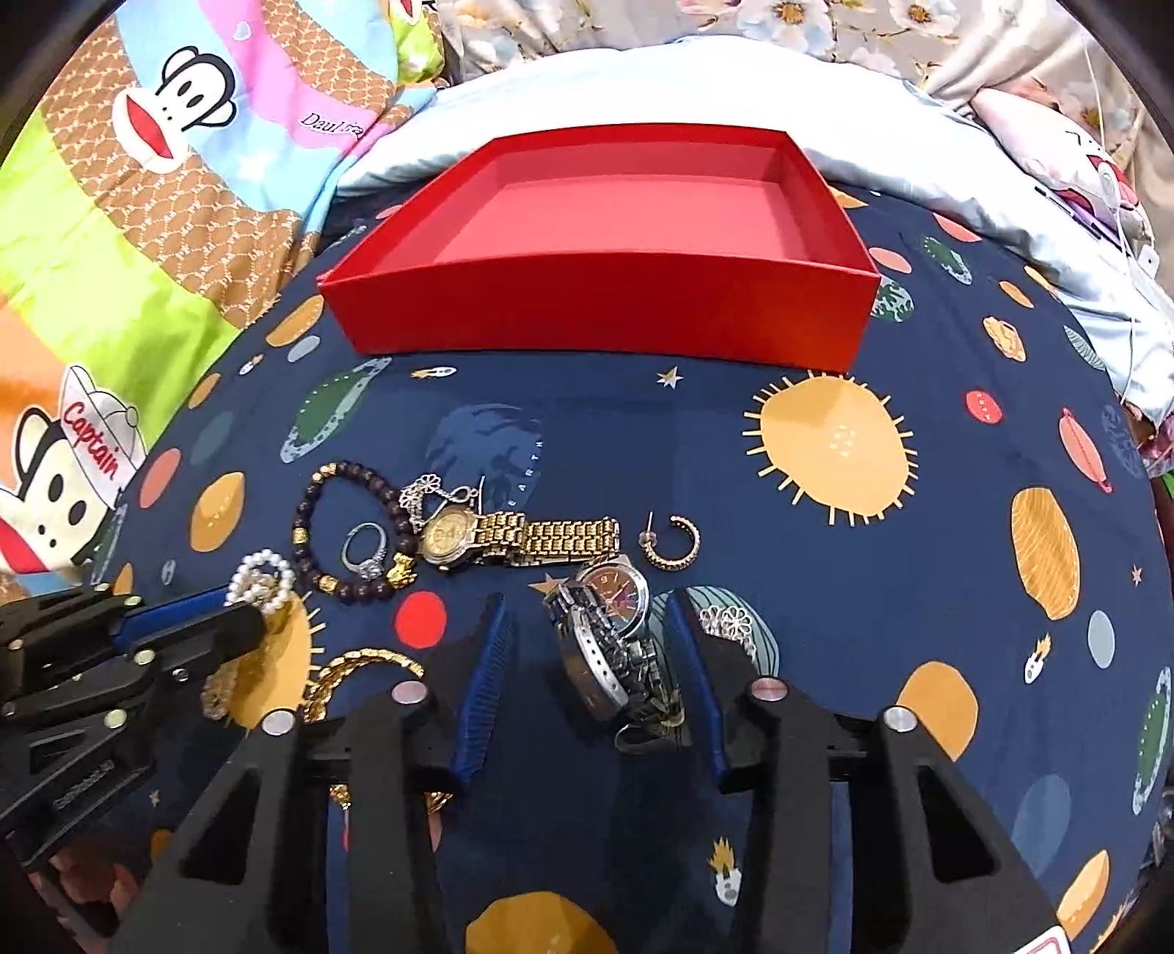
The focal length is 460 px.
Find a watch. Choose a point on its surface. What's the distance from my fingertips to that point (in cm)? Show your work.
Where the fingertips would meet: at (592, 620), depth: about 12.9 cm
Watch: at (458, 534), depth: about 14.5 cm
Forward = object depth - fingertip depth = 14.5 - 12.9 = 1.6 cm
Right of the fingertips: about -4.4 cm
Down from the fingertips: about -2.3 cm
Total distance = sqrt(forward^2 + right^2 + down^2) = sqrt(1.6^2 + (-4.4)^2 + (-2.3)^2) = 5.2 cm
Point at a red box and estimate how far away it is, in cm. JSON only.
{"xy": [650, 236], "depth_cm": 24.1}
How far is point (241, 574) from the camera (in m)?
0.132
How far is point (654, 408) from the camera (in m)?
0.168
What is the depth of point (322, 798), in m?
0.060
